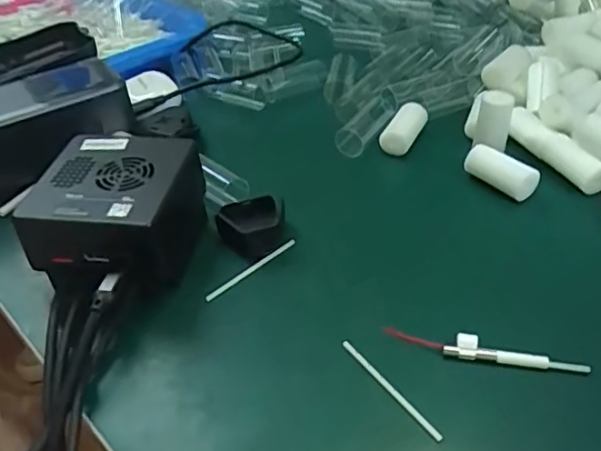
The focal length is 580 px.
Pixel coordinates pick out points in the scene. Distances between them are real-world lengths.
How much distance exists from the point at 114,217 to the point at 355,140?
178mm

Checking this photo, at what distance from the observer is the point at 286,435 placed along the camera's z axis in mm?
262

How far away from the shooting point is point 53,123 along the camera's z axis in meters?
0.375

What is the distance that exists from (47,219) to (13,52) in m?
0.250

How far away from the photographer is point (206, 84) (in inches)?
16.99

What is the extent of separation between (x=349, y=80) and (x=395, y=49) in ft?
0.225

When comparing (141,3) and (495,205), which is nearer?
(495,205)

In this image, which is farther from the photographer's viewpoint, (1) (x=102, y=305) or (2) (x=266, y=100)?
(2) (x=266, y=100)

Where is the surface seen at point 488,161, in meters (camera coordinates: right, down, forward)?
(0.113, -0.039, 0.348)

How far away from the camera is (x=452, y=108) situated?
0.421 meters

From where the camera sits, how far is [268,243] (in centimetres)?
31.6

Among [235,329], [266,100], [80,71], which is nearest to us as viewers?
[235,329]

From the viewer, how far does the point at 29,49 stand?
0.458 metres

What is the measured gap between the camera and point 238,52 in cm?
51.5

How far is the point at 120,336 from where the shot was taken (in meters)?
0.278

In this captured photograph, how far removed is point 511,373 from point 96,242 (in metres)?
0.201

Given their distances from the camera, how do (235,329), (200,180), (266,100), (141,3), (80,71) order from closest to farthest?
(235,329) < (200,180) < (80,71) < (266,100) < (141,3)

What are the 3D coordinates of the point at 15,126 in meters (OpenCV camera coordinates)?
(-0.178, -0.062, 0.361)

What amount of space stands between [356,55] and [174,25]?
0.176 meters

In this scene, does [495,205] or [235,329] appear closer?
[235,329]

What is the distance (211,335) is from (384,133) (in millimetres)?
182

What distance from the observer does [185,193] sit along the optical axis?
31.1 cm

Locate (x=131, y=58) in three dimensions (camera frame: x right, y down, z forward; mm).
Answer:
(-139, -137, 477)
